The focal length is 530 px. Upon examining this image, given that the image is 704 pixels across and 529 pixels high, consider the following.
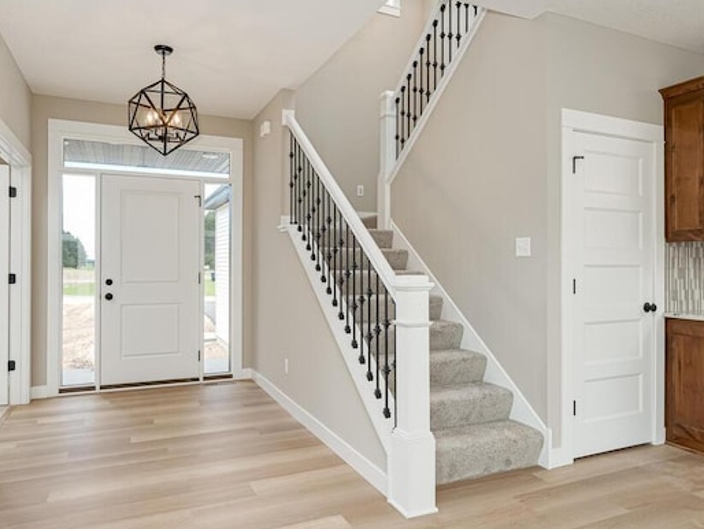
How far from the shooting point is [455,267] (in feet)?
12.9

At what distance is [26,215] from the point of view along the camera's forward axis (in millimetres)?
4520

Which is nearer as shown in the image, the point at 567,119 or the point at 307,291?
the point at 567,119

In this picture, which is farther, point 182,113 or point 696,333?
point 182,113

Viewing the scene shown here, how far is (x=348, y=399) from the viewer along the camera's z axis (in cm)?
329

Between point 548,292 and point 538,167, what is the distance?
2.47 feet

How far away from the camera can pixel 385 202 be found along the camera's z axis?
4.94m

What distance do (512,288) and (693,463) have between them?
154 centimetres

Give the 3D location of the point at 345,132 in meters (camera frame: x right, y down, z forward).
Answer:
(-0.07, -1.43, 5.68)

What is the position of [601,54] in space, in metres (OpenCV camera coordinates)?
(1.60, -1.35, 3.40)

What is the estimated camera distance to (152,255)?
17.3 ft

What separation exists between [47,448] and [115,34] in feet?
9.13

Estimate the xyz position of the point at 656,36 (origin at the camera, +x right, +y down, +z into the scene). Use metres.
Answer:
(2.03, -1.52, 3.54)

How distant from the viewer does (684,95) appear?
138 inches

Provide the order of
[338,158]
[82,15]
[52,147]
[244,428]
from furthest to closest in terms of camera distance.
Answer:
[338,158] → [52,147] → [244,428] → [82,15]

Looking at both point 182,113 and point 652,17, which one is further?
point 182,113

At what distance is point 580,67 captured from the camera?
330 cm

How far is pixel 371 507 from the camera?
8.78 feet

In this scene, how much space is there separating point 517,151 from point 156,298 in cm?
372

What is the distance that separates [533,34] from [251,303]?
367cm

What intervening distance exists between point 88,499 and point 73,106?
366 centimetres

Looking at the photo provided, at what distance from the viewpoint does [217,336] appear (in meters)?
6.16

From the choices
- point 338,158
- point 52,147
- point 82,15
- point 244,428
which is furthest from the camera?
point 338,158
